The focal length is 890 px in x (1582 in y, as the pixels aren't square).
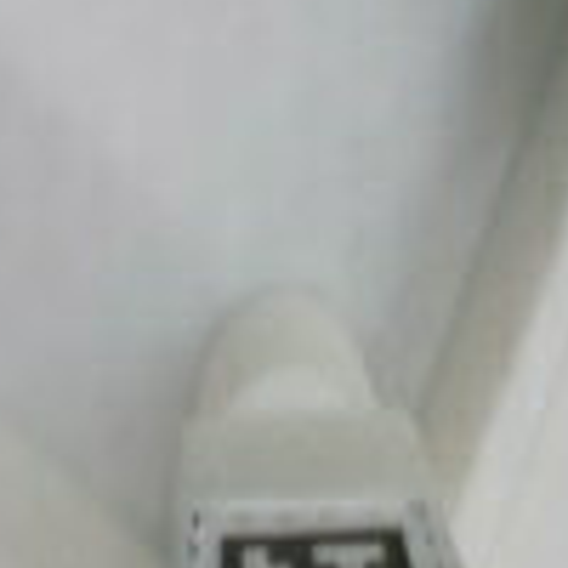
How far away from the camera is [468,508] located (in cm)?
13.3

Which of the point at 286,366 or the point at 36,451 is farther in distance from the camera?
the point at 36,451

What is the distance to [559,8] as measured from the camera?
149 millimetres

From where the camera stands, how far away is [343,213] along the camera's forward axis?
0.152 metres

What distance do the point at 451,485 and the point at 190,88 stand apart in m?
0.055

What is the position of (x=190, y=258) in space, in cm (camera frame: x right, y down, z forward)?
(-1.6, -0.2, 15.1)

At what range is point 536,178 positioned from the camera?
140 millimetres

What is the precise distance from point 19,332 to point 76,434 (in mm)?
14

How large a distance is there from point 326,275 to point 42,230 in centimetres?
4.7

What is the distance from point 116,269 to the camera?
0.151 m

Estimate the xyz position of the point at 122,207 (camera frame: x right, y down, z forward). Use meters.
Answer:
(-0.027, -0.007, 0.149)

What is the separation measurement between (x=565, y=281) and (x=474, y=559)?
0.027m

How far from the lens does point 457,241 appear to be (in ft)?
0.502

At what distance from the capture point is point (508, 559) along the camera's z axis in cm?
13.3

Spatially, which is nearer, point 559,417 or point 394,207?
point 559,417

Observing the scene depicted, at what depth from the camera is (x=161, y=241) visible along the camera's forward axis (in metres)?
0.150

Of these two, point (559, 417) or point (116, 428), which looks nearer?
point (559, 417)

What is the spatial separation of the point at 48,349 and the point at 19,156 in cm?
1.9

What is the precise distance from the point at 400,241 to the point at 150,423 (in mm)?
46

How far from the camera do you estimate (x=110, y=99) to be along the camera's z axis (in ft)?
0.481

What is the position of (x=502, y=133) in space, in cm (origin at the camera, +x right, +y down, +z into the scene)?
(3.6, -1.4, 15.1)
